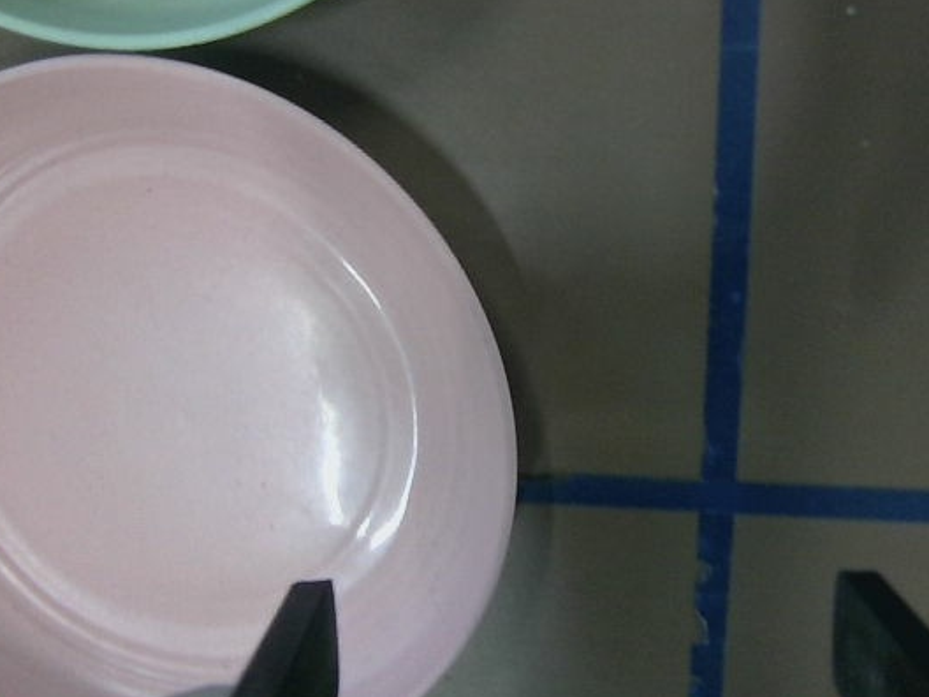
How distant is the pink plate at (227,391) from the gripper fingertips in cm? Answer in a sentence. The straight-line distance between the gripper tips and the pink plate is 12.8 centimeters.
